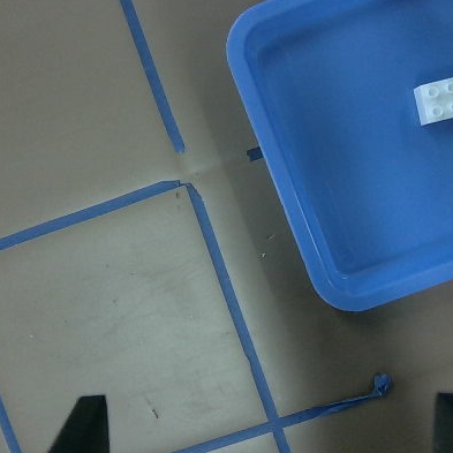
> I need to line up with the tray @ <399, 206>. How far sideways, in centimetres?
Right: 13.4 centimetres
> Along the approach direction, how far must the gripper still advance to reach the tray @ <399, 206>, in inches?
~12.3 inches
